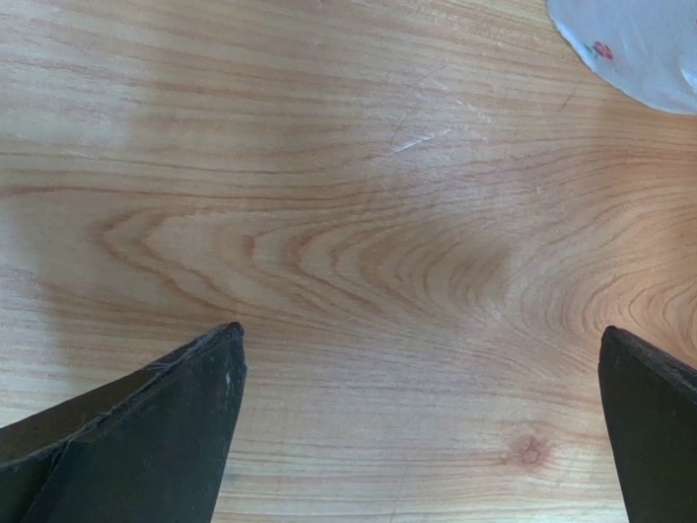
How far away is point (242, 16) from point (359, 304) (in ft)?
0.24

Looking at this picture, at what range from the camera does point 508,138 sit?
159 millimetres

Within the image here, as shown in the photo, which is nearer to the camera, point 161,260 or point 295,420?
point 161,260

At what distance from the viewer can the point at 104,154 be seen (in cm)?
13.9

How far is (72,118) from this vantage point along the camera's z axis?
13.6 centimetres

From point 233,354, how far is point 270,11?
2.91 inches

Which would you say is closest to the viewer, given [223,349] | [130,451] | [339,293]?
[130,451]

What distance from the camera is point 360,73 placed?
5.75 inches

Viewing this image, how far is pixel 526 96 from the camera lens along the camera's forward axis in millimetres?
157

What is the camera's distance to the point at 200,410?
122 millimetres

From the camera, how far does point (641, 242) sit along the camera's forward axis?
17.9 centimetres

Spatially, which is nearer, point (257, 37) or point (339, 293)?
point (257, 37)

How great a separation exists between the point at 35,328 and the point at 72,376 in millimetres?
14

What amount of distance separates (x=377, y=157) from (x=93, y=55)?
63 millimetres

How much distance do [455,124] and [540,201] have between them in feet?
0.11

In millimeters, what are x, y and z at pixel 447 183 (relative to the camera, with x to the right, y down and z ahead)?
(25, -20, 159)

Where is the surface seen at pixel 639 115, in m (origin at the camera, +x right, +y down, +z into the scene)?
(0.080, -0.040, 0.167)

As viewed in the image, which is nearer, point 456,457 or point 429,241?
point 429,241

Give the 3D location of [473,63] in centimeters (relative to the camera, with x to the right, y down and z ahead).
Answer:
(3.0, -4.8, 15.2)

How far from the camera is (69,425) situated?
0.296 feet

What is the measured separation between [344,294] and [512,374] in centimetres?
5.8

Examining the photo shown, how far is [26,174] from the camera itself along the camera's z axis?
0.14 m

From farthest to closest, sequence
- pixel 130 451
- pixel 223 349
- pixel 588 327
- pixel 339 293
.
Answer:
pixel 588 327 → pixel 339 293 → pixel 223 349 → pixel 130 451
